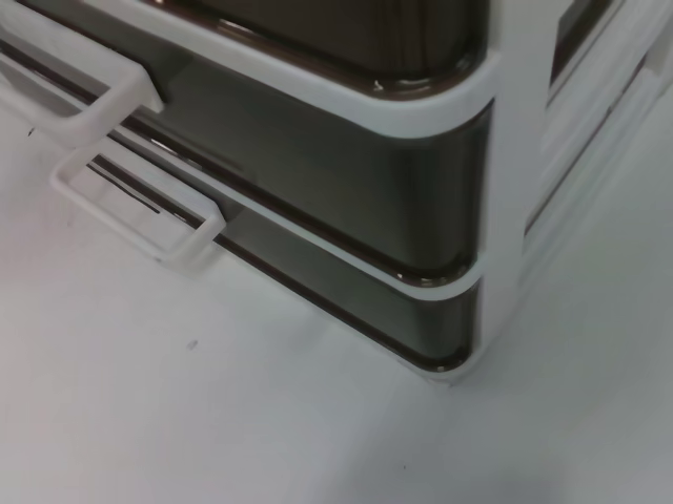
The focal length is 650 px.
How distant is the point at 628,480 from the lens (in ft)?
0.942

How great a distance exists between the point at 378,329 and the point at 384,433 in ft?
0.162

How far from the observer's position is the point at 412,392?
0.315 m

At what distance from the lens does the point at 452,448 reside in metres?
0.303

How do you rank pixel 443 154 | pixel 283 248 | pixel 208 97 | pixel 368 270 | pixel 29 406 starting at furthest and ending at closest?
1. pixel 29 406
2. pixel 283 248
3. pixel 368 270
4. pixel 208 97
5. pixel 443 154

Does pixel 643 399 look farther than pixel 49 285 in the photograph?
No

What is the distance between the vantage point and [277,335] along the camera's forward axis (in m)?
0.334

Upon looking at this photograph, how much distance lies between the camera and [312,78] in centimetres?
14.8

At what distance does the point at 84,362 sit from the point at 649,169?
309mm

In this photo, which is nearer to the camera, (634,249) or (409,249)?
(409,249)

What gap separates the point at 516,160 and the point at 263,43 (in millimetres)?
80

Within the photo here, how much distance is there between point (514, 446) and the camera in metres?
0.300

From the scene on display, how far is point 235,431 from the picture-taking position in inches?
12.57

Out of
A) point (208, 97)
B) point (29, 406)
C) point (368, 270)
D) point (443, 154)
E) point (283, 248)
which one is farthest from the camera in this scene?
point (29, 406)

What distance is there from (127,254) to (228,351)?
8.4 centimetres

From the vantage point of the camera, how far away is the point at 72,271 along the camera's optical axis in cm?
36.6

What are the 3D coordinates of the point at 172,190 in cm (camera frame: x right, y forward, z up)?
(-7.0, 31.4, 2.7)

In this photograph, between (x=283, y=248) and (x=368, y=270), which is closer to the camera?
(x=368, y=270)

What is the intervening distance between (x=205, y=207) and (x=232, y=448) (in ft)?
0.385

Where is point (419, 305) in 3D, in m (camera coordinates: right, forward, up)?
(0.037, 0.240, -0.022)

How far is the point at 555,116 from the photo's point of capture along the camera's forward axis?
8.82 inches

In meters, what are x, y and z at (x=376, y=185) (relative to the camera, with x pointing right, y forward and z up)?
(0.016, 0.177, 0.017)

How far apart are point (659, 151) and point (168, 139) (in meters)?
0.251
